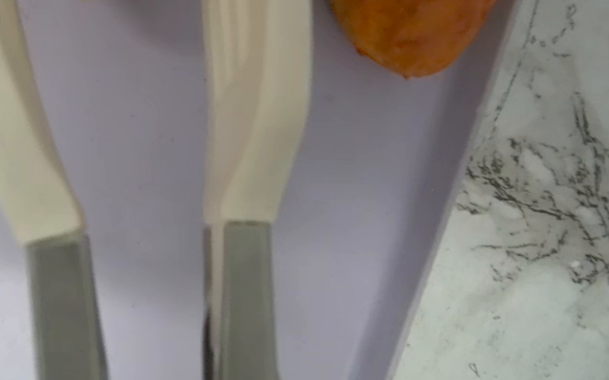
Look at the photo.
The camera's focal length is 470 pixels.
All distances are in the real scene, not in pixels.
**How far are pixel [81, 293] and pixel [179, 65] from each other?**
7.8 cm.

**Compute the depth difference, pixel [508, 7] minus pixel [81, 293].**
9.7 cm.

**How far away does pixel [96, 172] sit from the point where this was shot?**
11.9 cm.

